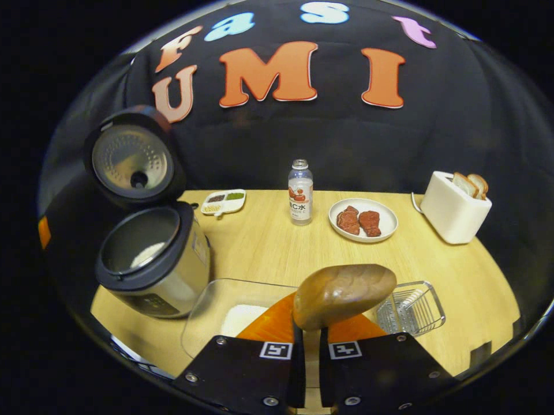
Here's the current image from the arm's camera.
The spot at (247,200) appears at a camera distance of 68.8 cm.
The spot at (286,118) is at a depth of 59.0 cm.
The distance between the lens and the spot at (359,229) is 45.1 cm.
Weighing the spot at (224,175) against the spot at (422,255) for camera distance, the nearer is the spot at (422,255).
In the real scene, the spot at (217,228) and the spot at (224,175) are separated by 32.3 cm, point to point.
The spot at (216,124) lies at roughly 64.0 cm from the camera.
